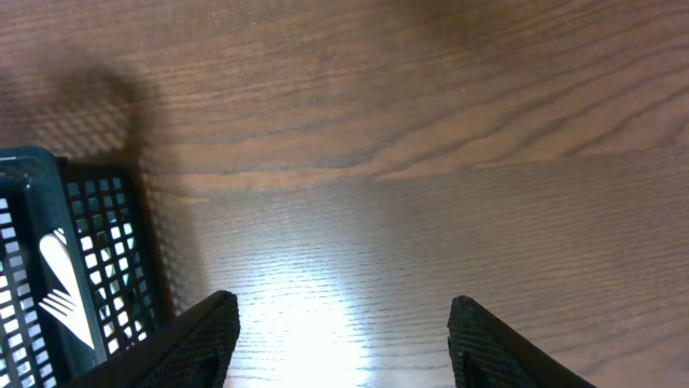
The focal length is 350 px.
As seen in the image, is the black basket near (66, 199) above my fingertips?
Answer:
yes
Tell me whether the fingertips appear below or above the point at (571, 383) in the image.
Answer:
above
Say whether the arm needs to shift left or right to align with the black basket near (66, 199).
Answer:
left
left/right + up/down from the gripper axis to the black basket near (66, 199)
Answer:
left: 0.171 m, then down: 0.022 m
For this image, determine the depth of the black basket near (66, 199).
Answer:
0.214 m
